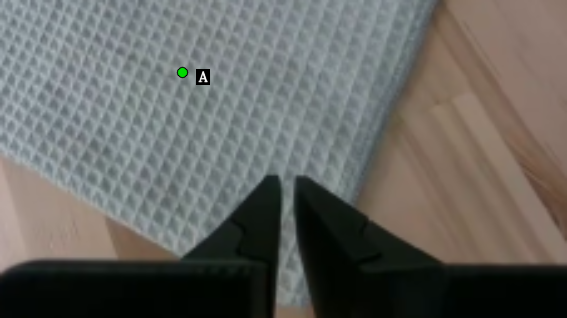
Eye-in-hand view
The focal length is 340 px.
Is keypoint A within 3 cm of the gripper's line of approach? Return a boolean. False
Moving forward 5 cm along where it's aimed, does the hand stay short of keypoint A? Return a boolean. True
